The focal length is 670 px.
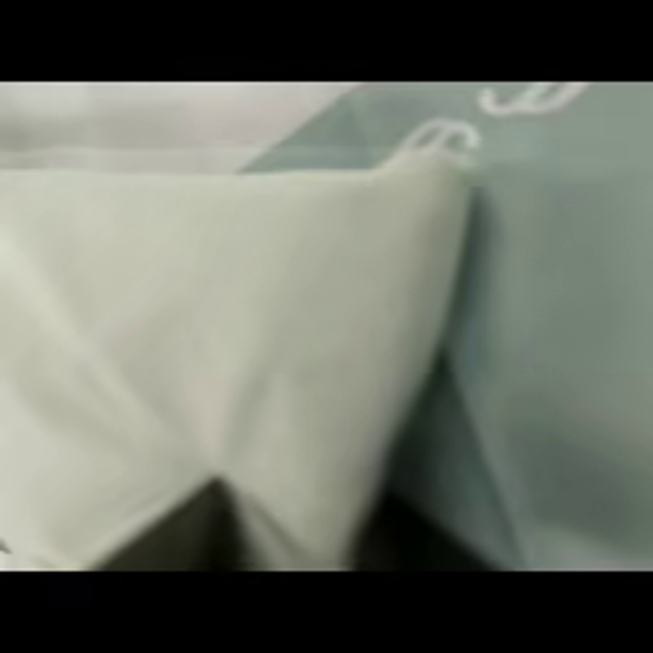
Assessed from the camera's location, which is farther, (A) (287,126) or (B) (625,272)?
(A) (287,126)

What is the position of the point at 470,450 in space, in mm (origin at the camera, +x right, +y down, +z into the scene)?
(43, 20, 155)

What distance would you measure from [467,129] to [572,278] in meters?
0.035

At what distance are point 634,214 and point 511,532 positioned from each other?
7.6 centimetres

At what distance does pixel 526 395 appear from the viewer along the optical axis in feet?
0.460

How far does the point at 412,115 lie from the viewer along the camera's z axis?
0.139m

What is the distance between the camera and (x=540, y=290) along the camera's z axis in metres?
0.131

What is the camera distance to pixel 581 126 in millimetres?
116

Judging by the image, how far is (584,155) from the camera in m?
0.117

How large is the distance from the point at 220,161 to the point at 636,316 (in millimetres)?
114

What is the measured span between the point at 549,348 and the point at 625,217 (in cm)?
2.9

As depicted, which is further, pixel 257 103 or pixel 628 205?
pixel 257 103

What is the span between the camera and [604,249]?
0.395ft

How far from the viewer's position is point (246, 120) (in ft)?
0.564

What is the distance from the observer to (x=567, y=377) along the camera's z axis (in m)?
0.133

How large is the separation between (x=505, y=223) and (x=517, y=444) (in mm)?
48

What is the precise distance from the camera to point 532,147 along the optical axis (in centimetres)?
12.3

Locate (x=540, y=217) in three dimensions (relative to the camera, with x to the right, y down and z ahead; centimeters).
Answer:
(4.9, -2.7, 12.6)

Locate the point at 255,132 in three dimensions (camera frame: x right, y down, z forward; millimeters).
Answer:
(-7, -59, 171)

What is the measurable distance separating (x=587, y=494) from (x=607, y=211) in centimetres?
5.7
